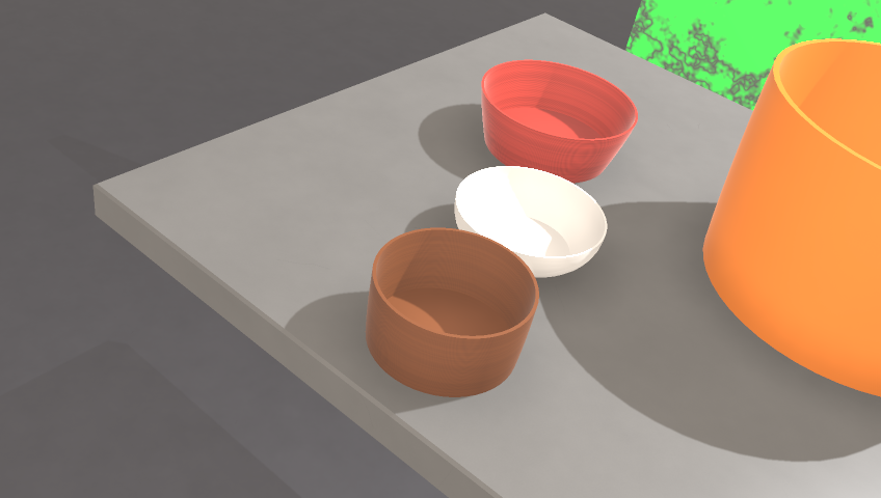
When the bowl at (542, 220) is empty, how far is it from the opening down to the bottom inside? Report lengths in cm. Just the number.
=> 3.1
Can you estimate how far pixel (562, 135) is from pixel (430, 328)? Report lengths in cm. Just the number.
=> 28.5
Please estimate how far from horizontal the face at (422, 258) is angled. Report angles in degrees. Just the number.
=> 88
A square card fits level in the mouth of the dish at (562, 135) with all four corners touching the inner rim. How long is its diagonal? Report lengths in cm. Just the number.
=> 12.9
